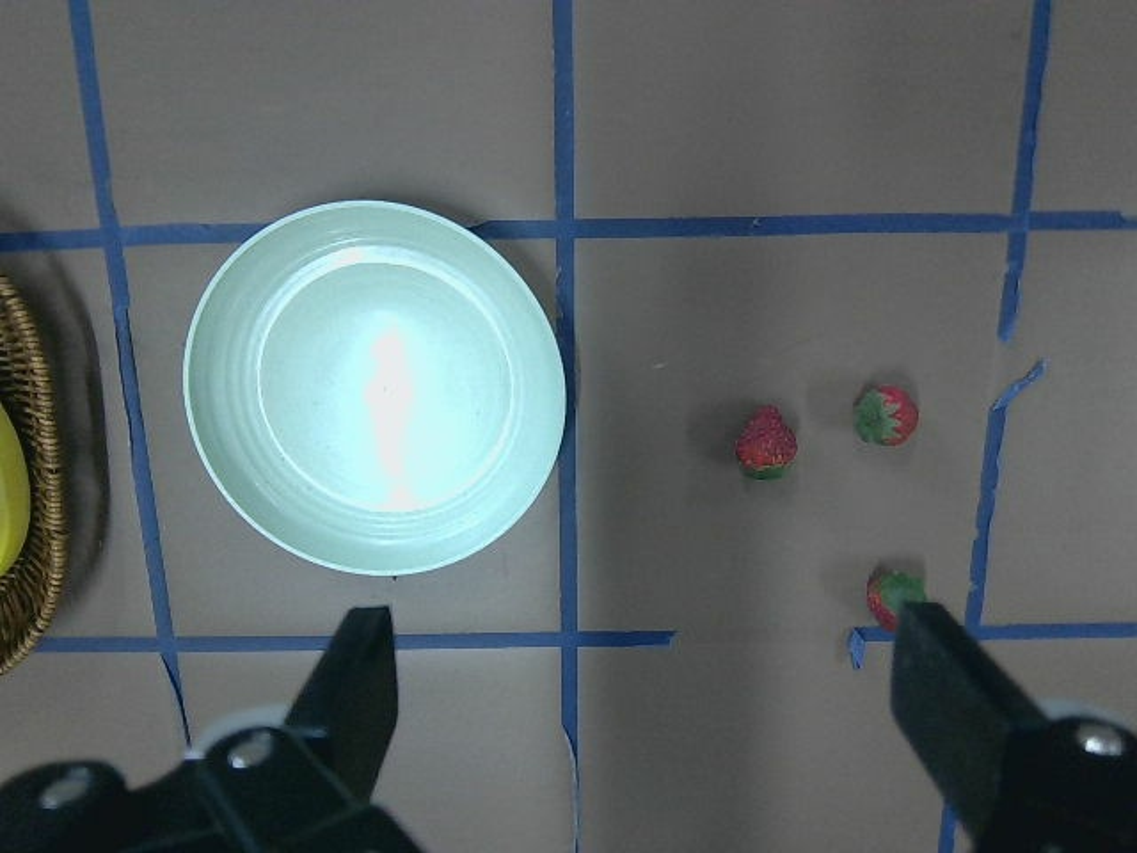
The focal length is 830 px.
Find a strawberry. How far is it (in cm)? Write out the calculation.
Position in the image: (764, 448)
Edges: (749, 474), (783, 420)
Apparent size = sqrt((783 - 749)^2 + (474 - 420)^2) = 64 px
Physical size ≈ 3.4 cm
Depth = focal length * physical size / apparent size = 830 * 3.4 / 64 = 44.1 cm
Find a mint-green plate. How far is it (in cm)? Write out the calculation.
Position in the image: (373, 381)
Edges: (237, 251), (511, 525)
Apparent size = sqrt((511 - 237)^2 + (525 - 251)^2) = 387 px
Physical size ≈ 19.8 cm
Depth = focal length * physical size / apparent size = 830 * 19.8 / 387 = 42.5 cm
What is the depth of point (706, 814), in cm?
52.3
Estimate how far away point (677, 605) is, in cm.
48.7
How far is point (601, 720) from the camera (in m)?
0.506
